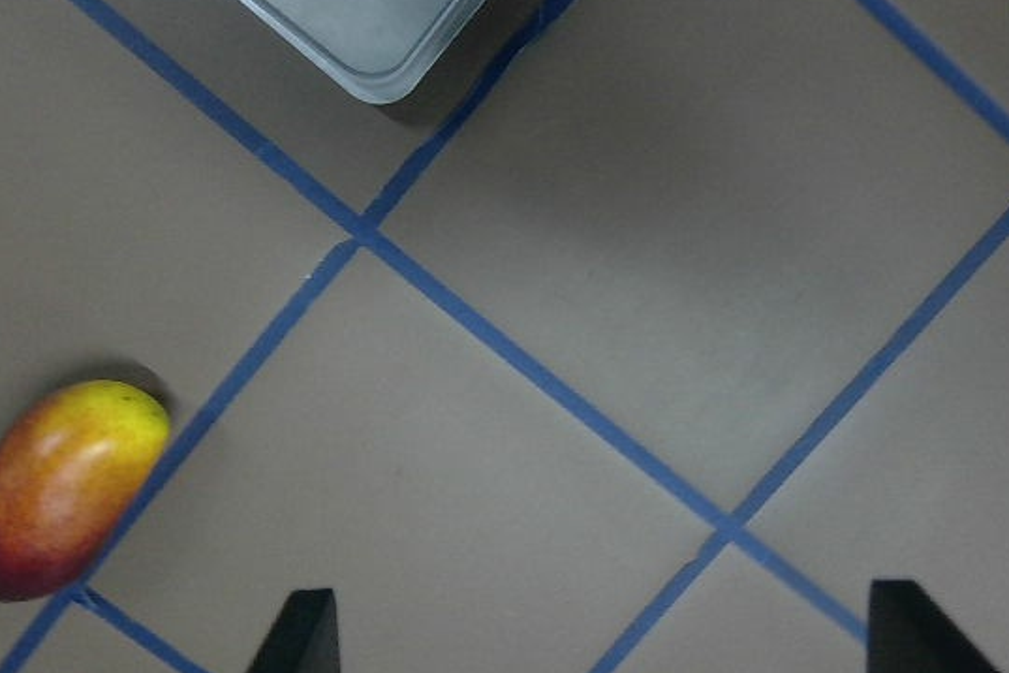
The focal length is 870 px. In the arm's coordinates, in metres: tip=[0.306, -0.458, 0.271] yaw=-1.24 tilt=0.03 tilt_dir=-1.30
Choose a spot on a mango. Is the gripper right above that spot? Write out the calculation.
Mango: pixel (42, 508)
Where the gripper would land: (542, 346)
Offset right in the image ~ -0.222 m
Offset up in the image ~ -0.058 m
Image right, in the arm's axes = (cos(yaw), sin(yaw)) = (cos(-1.24), sin(-1.24)) = (0.325, -0.946)
Image up, in the arm's axes = (-sin(yaw), cos(yaw)) = (0.946, 0.325)
Move = offset right * image right + offset up * image up = -0.222 * (0.325, -0.946) + (-0.058) * (0.946, 0.325) = (-0.127, 0.191) m
Goal = tip + move = (0.306, -0.458) + (-0.127, 0.191) = (0.179, -0.267) m
Distance to move = sqrt((-0.127)**2 + 0.191**2) = 0.229 m
Lined up (within 0.02 m)? 0.229 >= 0.02, so no
